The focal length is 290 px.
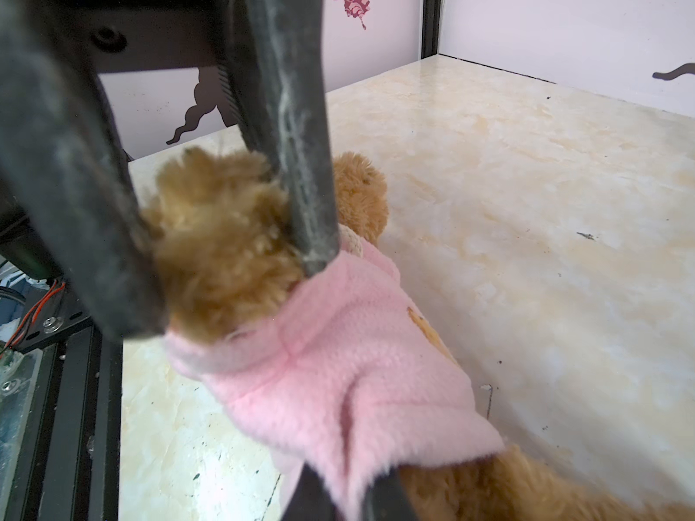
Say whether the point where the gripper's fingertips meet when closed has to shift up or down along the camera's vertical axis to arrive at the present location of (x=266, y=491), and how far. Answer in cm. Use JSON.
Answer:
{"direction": "down", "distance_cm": 8.3}

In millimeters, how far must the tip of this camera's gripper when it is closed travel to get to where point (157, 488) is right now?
174

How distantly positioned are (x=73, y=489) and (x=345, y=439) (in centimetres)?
23.8

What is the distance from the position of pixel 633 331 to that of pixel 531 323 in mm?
66

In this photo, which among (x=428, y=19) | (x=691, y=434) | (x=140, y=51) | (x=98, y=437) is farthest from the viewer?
(x=428, y=19)

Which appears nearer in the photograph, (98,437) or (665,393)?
(665,393)

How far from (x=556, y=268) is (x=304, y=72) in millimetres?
282

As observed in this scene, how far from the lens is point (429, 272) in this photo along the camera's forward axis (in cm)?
27.0

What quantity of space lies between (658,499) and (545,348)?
3.21 inches

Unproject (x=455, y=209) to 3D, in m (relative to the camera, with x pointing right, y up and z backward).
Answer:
(0.119, 0.053, -0.321)

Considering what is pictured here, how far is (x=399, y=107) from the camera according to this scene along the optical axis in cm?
51.3

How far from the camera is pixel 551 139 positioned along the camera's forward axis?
0.388 meters

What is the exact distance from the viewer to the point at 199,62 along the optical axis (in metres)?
0.092

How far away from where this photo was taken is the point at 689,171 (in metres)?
0.313

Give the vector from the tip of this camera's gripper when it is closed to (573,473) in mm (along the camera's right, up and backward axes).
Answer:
(127, -65, -72)

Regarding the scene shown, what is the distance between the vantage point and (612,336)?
0.698 feet

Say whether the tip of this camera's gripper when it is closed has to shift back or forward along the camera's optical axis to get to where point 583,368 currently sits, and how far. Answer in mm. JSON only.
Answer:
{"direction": "forward", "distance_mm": 105}

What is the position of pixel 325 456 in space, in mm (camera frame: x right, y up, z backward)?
(-5, -39, -64)

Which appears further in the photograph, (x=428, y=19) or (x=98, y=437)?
(x=428, y=19)

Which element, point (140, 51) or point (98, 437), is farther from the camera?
point (98, 437)

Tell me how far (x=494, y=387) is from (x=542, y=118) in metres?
0.405

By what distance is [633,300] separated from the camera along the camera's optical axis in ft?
0.748

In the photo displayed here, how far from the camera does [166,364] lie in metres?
0.246

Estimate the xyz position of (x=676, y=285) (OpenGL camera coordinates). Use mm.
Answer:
(260, -18, -232)

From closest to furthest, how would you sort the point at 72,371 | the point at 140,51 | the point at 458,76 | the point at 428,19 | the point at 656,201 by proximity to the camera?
the point at 140,51
the point at 72,371
the point at 656,201
the point at 458,76
the point at 428,19

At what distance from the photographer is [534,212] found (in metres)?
0.302

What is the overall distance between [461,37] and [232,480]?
83.5 centimetres
